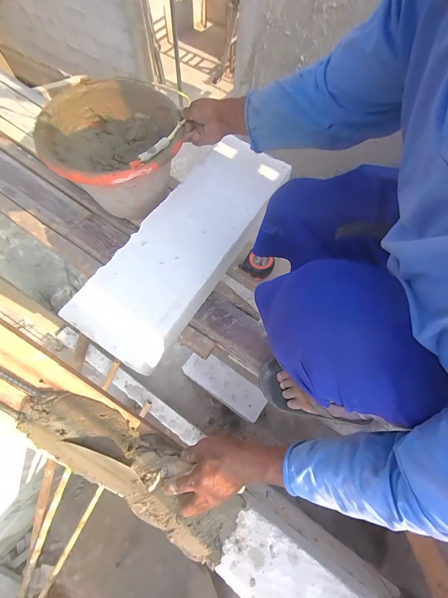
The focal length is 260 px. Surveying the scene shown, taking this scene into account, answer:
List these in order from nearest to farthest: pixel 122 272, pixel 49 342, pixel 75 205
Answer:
pixel 122 272, pixel 75 205, pixel 49 342

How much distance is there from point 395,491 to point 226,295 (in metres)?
0.458

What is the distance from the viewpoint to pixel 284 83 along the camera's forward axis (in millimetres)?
399

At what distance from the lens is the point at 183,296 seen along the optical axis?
0.516m

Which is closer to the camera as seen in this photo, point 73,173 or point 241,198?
point 73,173

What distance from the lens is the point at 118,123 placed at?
24.13 inches

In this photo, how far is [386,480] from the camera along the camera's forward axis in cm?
26.3

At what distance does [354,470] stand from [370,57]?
1.399 ft

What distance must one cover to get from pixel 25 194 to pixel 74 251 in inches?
8.03

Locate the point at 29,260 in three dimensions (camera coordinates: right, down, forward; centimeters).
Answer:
(-132.6, -26.5, 180.4)

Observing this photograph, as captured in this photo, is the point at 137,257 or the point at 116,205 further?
the point at 116,205

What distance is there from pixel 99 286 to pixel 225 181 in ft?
1.243

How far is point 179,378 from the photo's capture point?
73.56 inches

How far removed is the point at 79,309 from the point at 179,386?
148.1cm

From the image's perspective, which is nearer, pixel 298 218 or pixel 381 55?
pixel 381 55

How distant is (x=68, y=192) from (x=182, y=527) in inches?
29.54

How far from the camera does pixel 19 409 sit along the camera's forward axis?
363 mm

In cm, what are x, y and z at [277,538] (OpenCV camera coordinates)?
(8.1, 36.6, 40.5)

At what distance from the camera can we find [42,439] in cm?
35.5

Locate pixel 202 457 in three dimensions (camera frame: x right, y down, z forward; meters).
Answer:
(-0.031, 0.223, 0.372)

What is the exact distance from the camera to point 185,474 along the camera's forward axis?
36.3 cm

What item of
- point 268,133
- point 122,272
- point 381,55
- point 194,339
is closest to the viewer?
point 381,55

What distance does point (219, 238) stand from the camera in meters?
0.573
